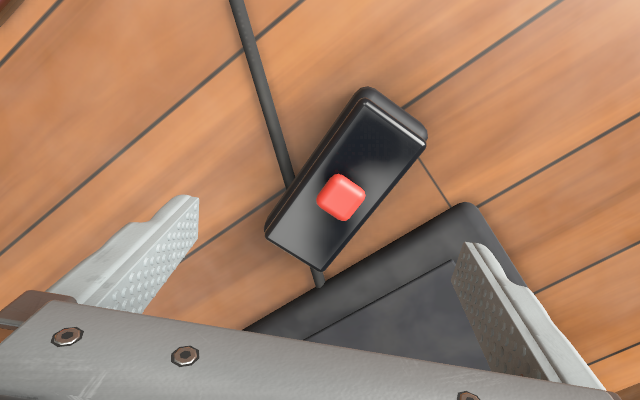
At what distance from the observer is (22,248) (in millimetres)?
276

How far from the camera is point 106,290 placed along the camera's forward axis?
0.098 meters

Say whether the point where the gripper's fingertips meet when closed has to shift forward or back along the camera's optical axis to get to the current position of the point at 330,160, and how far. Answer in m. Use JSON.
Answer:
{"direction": "forward", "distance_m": 0.042}

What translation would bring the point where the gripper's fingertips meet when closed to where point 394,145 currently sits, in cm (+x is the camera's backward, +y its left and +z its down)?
(-3.7, -3.5, -4.5)

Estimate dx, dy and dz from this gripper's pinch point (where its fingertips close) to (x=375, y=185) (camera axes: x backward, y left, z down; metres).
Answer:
(-0.045, -0.027, -0.025)

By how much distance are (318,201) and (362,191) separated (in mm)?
24

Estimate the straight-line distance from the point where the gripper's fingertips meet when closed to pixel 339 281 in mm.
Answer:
104

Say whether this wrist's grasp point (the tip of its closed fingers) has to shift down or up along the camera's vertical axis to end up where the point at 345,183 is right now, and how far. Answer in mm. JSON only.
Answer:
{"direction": "up", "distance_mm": 26}

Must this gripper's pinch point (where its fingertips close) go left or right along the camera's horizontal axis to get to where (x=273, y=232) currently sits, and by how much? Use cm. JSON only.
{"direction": "left", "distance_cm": 3.0}

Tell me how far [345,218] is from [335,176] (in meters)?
0.024

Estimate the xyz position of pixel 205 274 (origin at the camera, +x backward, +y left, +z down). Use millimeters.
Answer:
(-275, 82, 53)

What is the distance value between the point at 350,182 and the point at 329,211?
1.9 centimetres

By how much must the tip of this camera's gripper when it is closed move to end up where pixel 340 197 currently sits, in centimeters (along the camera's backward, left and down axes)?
(-4.0, -0.7, -1.8)

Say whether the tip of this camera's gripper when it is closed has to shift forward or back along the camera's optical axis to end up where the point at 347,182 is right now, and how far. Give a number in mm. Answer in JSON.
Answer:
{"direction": "forward", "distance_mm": 39}

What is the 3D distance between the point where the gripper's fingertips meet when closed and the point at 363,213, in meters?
0.057

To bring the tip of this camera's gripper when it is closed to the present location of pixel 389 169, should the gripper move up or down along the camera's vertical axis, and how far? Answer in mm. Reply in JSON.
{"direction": "up", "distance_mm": 33}

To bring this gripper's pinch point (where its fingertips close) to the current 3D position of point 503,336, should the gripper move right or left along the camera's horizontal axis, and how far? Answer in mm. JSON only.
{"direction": "right", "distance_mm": 52}

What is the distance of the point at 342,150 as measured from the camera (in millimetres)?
202

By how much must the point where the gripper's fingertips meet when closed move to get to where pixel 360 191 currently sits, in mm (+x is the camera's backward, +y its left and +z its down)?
(-40, -18, -21)

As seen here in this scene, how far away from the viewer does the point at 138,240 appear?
0.120 meters
